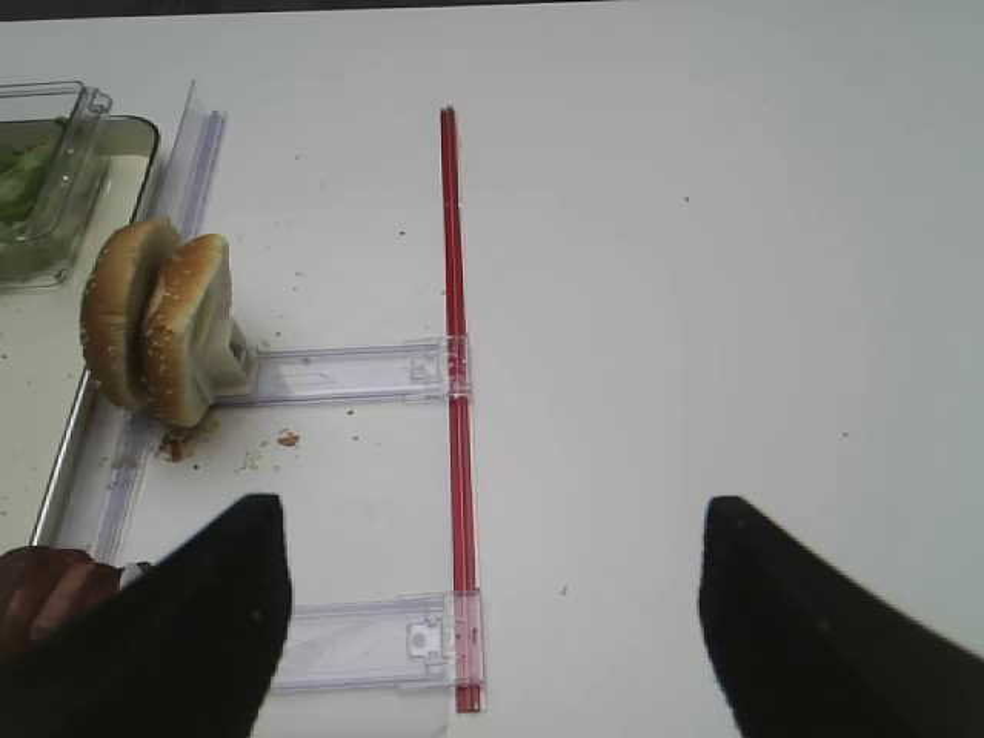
Quick sanity check: is the red strip at pixel (463, 506) closer than 5.7 inches to the end effector tips? Format: JSON
Answer: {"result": false}
